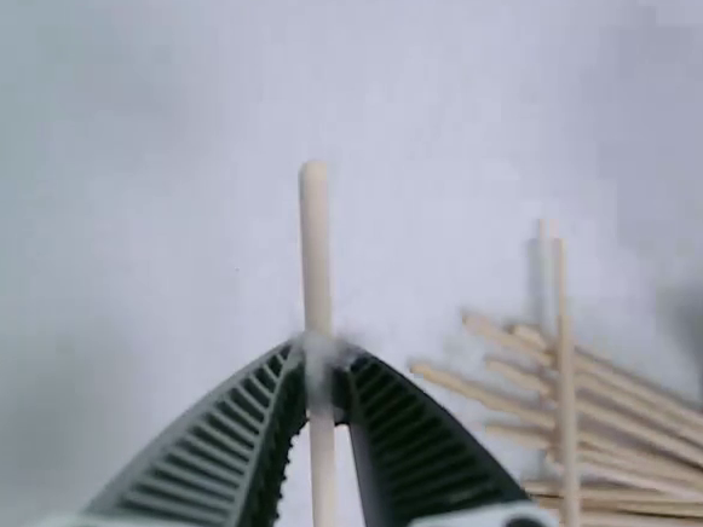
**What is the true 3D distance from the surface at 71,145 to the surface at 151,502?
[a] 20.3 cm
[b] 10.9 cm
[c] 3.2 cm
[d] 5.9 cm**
a

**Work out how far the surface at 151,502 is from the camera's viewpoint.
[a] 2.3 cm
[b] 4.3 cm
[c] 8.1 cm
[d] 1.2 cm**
c

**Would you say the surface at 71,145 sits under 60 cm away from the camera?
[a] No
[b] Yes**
b

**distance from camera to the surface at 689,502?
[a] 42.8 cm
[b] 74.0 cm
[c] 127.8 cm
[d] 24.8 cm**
d

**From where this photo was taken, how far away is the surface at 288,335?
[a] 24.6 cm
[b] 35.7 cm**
a

